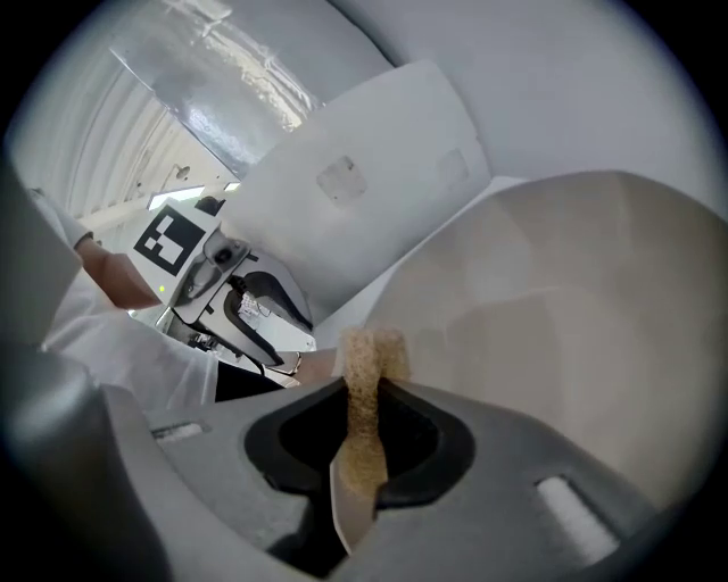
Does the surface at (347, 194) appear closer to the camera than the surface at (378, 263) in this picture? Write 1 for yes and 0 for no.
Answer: 1
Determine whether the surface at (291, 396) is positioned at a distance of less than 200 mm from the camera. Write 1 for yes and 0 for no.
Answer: 1
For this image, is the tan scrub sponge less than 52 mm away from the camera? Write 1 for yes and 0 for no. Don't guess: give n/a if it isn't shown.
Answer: 0
